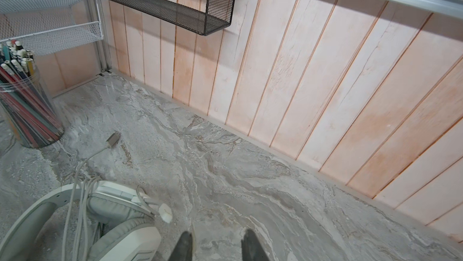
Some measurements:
In real life, the pencil cup at (22,96) is about 14.5 centimetres long.
Measured from the camera, the closer of the white headphones at (120,255) and the pencil cup at (22,96) is the white headphones.
The estimated distance from the pencil cup at (22,96) to the white headphones at (120,255) is 34.0 centimetres.
